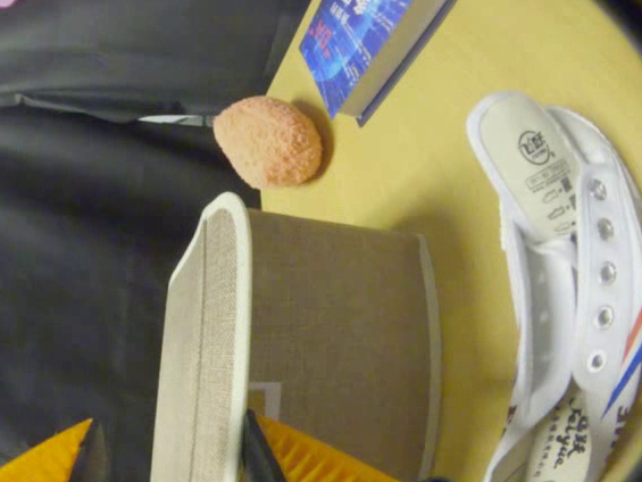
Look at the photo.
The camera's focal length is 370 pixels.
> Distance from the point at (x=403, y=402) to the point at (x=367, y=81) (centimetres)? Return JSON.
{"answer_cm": 29.1}
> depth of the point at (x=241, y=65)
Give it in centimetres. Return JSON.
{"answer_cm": 70.4}
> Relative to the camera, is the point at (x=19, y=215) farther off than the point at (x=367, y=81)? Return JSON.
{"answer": true}
